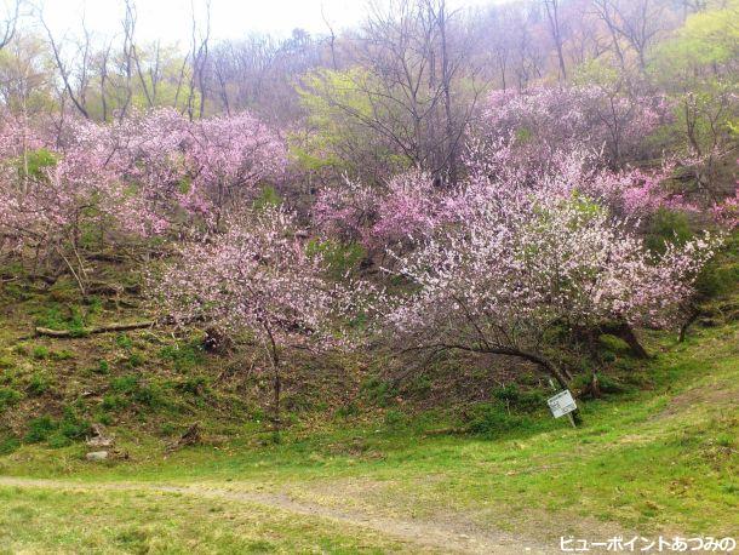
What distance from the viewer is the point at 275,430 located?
14.9m

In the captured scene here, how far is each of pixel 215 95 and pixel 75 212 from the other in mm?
32346

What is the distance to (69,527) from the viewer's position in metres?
7.57

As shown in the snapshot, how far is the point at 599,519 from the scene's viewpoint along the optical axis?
702cm

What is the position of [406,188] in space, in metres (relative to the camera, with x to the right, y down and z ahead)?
(1.41, -3.39, 22.47)

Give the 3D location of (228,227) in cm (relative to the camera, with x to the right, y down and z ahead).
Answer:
(-473, -169, 1978)

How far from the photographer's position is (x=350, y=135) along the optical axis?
89.5ft

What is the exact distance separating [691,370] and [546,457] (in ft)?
22.5

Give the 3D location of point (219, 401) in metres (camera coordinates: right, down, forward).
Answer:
(-4.08, 3.39, 16.09)

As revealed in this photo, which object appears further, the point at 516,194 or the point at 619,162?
the point at 619,162

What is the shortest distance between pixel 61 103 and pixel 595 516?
39087 millimetres

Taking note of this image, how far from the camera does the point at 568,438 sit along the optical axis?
11344mm

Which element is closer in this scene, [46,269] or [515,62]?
[46,269]

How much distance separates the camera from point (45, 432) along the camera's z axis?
13797 millimetres

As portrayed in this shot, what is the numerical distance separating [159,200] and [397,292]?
10623 mm

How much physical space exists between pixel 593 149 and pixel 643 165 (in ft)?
17.4

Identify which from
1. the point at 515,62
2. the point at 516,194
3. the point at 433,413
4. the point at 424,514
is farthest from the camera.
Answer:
the point at 515,62

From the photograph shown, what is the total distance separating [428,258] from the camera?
15.0 meters

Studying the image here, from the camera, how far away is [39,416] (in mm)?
14250

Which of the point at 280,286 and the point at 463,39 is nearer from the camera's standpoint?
the point at 280,286

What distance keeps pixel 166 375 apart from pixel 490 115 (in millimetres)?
19420

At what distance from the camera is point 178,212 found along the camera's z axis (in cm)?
2481

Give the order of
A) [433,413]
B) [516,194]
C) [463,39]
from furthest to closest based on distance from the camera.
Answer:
[463,39], [516,194], [433,413]
